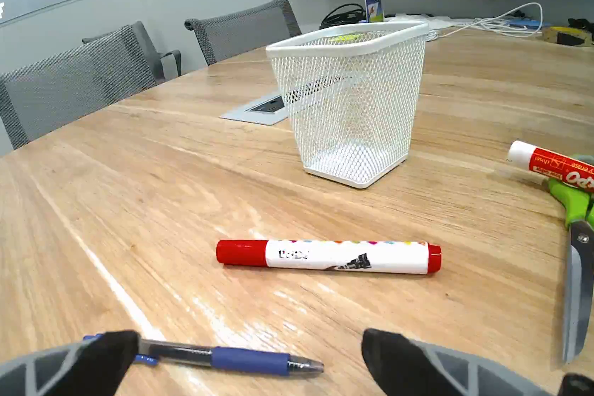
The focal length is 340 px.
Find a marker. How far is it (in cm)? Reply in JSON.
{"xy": [383, 257], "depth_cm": 19.0}
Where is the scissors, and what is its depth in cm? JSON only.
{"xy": [590, 213], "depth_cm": 18.3}
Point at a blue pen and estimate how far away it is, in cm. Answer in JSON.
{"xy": [152, 352], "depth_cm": 18.2}
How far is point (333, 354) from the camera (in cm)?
16.6
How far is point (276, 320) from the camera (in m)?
0.191
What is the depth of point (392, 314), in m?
0.176
